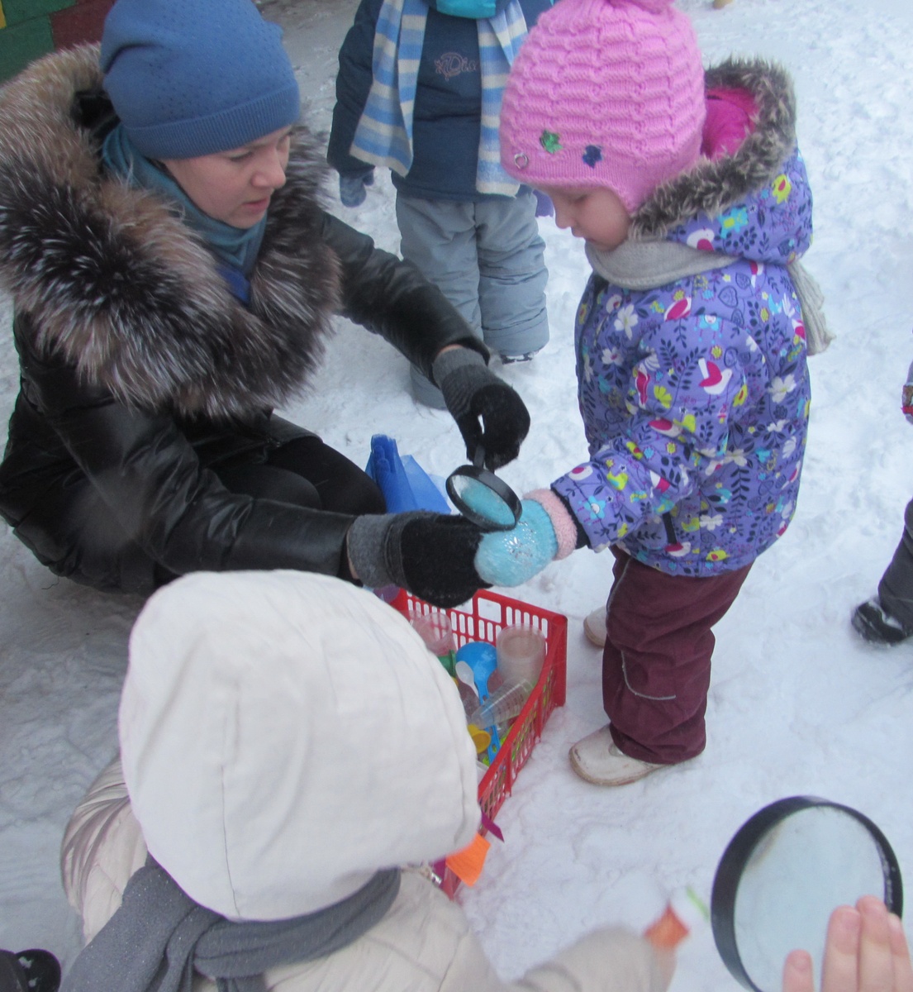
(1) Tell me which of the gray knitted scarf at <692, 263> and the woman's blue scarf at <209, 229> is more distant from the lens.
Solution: That would be the woman's blue scarf.
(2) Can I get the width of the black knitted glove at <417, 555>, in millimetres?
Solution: Just about 91 mm.
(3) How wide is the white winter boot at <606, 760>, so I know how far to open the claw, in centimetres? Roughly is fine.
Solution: Best guess: 8 cm.
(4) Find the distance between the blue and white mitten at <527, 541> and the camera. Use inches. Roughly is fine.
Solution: Looks like 55 in.
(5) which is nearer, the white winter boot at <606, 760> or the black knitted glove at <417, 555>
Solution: It's the black knitted glove.
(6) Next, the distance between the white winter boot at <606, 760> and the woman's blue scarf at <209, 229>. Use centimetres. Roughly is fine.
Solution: Around 86 cm.
